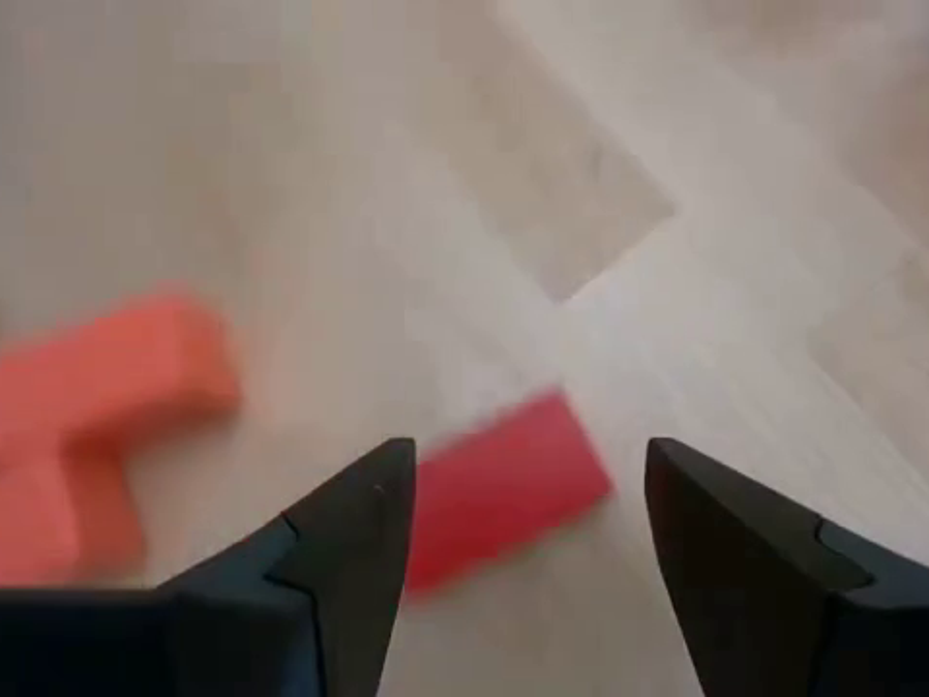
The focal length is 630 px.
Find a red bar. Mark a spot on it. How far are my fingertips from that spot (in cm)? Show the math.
Where the fingertips would meet: at (531, 460), depth ≈ 10.9 cm
Red bar: at (506, 490), depth ≈ 15.7 cm
Ahead = object depth - fingertip depth = 15.7 - 10.9 = 4.8 cm
Right of the fingertips ≈ -0.2 cm
Down from the fingertips ≈ 1.6 cm
Distance = sqrt(ahead^2 + right^2 + down^2) = sqrt(4.8^2 + (-0.2)^2 + 1.6^2) = 5.1 cm
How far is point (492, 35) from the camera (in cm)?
20.5
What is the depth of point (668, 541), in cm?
9.3
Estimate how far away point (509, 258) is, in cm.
18.7
